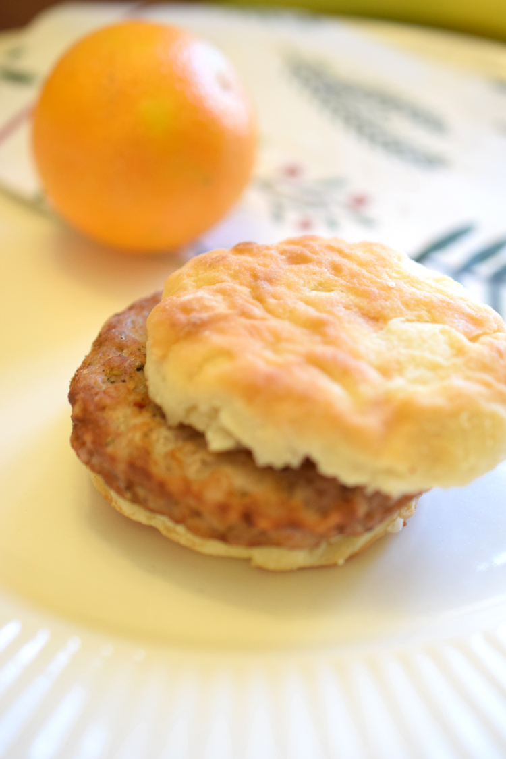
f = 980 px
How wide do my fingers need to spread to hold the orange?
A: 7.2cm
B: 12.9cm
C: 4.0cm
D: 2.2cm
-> A
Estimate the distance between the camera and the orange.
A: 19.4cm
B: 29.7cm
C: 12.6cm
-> B
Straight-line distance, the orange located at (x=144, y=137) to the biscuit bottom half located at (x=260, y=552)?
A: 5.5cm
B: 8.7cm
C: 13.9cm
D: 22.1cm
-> C
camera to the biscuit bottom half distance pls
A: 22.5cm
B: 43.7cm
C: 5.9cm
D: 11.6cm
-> A
